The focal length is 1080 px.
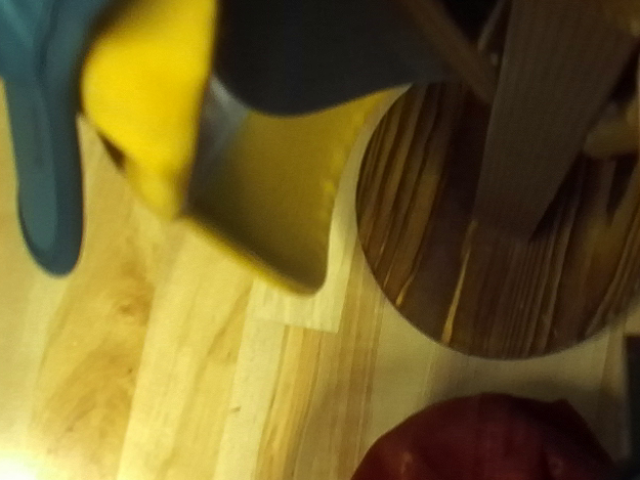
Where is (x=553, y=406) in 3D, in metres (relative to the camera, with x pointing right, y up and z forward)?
(0.114, -0.082, 0.521)

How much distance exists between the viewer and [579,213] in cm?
53.6

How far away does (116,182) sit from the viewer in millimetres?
589

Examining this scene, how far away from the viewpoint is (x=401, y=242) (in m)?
0.549

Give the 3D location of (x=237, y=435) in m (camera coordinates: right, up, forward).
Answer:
(-0.040, -0.099, 0.562)

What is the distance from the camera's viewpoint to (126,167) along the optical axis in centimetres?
30.3

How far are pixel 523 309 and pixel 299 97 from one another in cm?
18.6

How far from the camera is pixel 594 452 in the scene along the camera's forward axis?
485 mm

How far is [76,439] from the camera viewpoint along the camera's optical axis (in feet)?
1.874

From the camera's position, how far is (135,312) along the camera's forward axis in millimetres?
577

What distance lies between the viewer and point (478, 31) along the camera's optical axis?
0.282 metres

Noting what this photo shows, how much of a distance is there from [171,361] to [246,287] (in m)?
0.052

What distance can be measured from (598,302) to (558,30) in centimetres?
31.2

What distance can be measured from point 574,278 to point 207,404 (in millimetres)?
196

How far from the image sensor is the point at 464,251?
542 millimetres

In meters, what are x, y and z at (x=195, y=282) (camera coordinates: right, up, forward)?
(-0.060, -0.023, 0.576)
